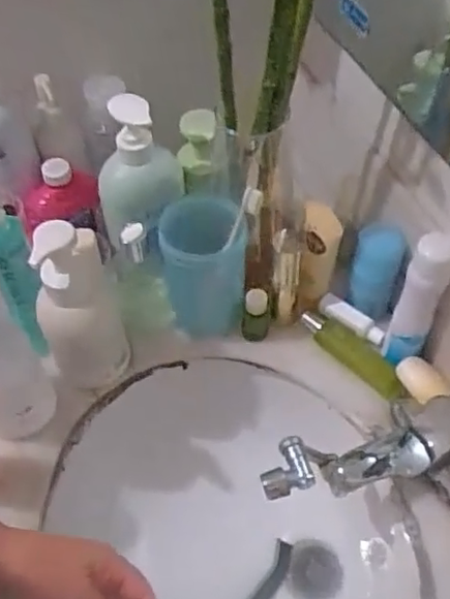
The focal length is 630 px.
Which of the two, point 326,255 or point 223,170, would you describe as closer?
point 326,255

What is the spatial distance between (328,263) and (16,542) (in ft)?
1.321

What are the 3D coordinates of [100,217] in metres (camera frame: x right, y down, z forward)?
(-0.136, -0.089, 0.705)

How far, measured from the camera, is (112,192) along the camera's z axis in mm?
679

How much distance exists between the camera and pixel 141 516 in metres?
0.727

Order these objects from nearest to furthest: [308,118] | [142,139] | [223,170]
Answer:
[142,139], [223,170], [308,118]

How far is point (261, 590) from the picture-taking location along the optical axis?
2.294 feet

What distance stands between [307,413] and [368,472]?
18.3 centimetres

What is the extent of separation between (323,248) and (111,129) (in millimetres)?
271

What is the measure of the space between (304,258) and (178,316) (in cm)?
15.0

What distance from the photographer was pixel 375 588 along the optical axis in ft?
2.218

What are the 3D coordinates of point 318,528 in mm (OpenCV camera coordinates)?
(110, 270, 726)

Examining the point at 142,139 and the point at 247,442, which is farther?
the point at 247,442

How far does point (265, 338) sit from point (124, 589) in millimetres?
317

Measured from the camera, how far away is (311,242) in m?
0.649

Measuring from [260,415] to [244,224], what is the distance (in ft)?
0.807

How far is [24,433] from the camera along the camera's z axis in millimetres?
621

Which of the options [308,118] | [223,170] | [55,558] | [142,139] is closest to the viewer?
[55,558]

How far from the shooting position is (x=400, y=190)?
63.6 cm

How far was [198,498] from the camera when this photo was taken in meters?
0.741

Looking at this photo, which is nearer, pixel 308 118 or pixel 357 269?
pixel 357 269

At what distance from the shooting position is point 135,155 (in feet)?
2.116

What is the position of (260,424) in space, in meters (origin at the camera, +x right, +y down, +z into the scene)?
(0.042, 0.151, 0.752)
